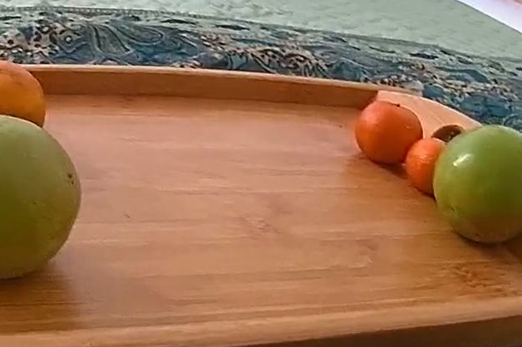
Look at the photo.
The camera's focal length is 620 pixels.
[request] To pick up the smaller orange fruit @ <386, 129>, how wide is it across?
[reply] around 1.3 inches
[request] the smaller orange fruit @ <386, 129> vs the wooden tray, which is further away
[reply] the smaller orange fruit
